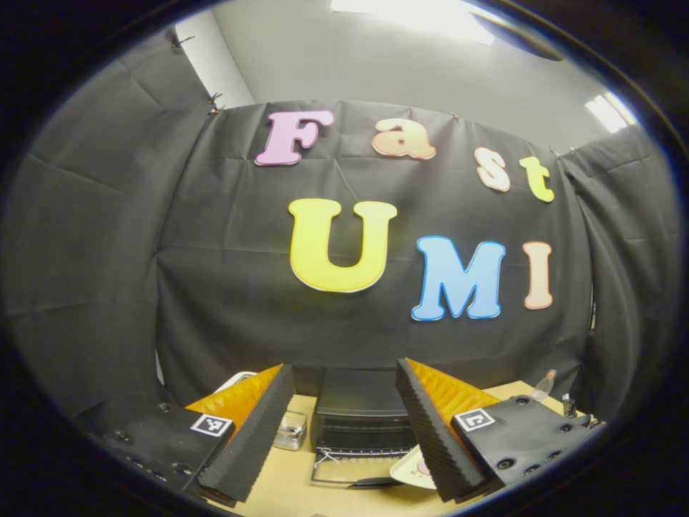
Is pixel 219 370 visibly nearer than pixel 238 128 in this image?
Yes

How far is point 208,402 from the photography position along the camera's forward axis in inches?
3.07

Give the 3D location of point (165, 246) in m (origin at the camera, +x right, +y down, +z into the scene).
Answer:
(-0.653, -0.054, 0.651)

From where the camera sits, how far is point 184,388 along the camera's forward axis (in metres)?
0.607

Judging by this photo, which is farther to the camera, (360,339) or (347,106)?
(347,106)

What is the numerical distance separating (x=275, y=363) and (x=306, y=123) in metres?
1.075

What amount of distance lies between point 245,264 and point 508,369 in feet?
3.699

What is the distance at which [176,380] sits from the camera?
23.78 inches

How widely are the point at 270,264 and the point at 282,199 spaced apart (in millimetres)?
258

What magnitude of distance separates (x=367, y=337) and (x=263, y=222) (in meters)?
0.545

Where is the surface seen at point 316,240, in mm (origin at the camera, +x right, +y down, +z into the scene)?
(-88, -66, 723)

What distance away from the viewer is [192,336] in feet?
2.137

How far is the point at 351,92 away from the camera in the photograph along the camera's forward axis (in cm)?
157.3

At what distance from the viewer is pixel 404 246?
2.385 ft

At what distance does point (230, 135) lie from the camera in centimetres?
76.8

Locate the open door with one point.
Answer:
(348, 470)

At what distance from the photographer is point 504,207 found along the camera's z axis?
751mm

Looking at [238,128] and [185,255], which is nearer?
[185,255]
